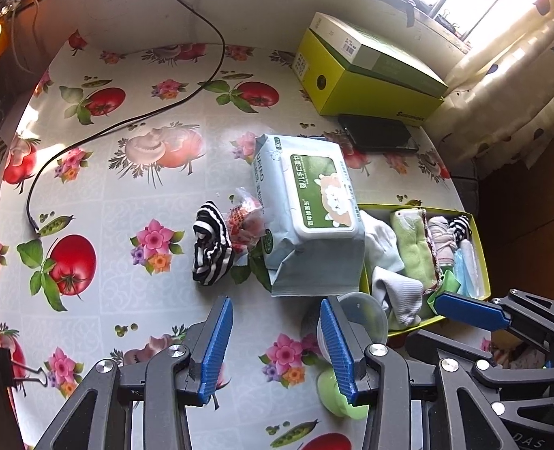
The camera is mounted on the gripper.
Guess how far the striped sock at <211, 247> is from the lens. (Unit: cm) About 21.7 centimeters.
what's the real distance the striped sock at <211, 247> to point <249, 80>
(Unit: cm) About 30.9 centimeters.
Nearer to camera: point <337, 354>, or point <249, 80>? Point <337, 354>.
Does point <281, 243> or point <240, 84> sit farther from the camera? Point <240, 84>.
What distance is point <334, 234> from the camera at? (Unit: cm) About 21.6 centimeters.
